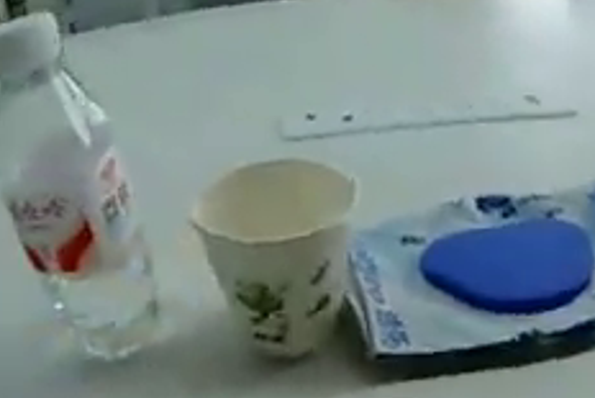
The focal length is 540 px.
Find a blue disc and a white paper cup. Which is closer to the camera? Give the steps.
Blue disc: pixel (519, 268), depth ≈ 29.2 cm
White paper cup: pixel (273, 219), depth ≈ 26.4 cm
Comparison: 26.4 < 29.2
Closer: white paper cup
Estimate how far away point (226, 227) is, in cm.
25.3
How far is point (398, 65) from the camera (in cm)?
59.3
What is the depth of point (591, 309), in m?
0.265
